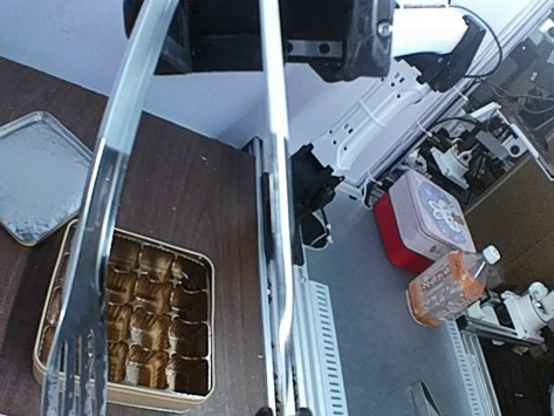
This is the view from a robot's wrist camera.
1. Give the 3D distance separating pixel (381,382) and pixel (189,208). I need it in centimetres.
40.5
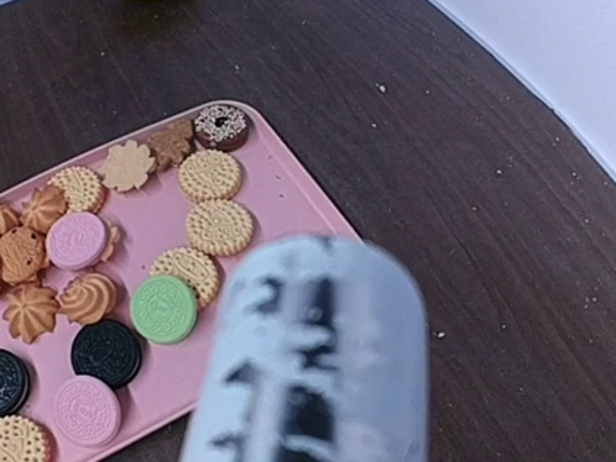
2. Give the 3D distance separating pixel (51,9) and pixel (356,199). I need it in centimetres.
42.7
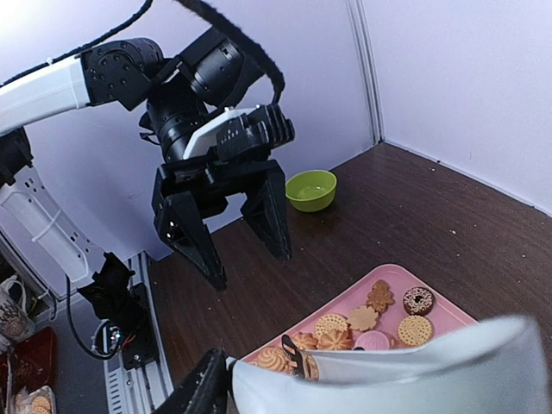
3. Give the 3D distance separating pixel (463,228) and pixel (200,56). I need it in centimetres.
49.4
